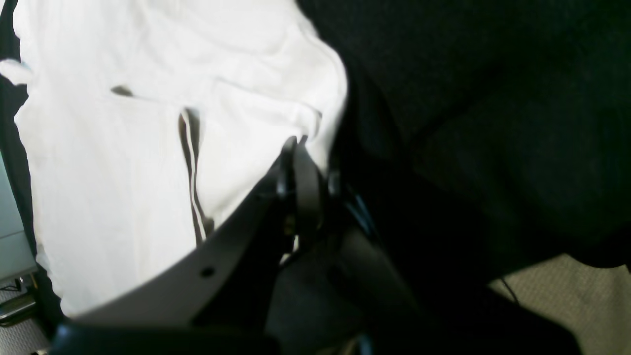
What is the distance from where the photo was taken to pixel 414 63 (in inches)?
4.02

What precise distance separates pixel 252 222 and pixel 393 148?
0.066 meters

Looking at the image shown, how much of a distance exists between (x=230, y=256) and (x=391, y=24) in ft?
0.326

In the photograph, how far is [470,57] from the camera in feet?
0.305

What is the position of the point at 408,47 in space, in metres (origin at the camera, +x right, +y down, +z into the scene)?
(0.035, -0.049, 0.102)

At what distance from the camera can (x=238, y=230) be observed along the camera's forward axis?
7.1 cm

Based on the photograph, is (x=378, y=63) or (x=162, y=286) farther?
(x=378, y=63)

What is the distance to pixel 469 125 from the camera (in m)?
0.098

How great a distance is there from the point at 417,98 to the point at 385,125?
0.016 metres

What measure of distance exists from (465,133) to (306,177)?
2.39 inches

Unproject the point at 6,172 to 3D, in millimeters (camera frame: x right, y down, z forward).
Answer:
(-546, -9, 464)

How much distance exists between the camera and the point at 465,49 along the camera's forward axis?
3.67 inches

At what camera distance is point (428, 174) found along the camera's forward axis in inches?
4.23

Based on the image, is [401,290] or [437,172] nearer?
[401,290]

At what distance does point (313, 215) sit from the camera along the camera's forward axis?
0.299 feet

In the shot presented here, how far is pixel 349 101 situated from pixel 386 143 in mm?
23

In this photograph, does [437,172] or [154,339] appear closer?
[154,339]

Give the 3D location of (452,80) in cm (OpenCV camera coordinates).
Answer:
(4.9, -3.5, 9.7)

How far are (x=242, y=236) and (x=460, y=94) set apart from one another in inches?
3.48

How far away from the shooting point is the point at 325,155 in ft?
0.341

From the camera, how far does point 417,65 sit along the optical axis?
102mm
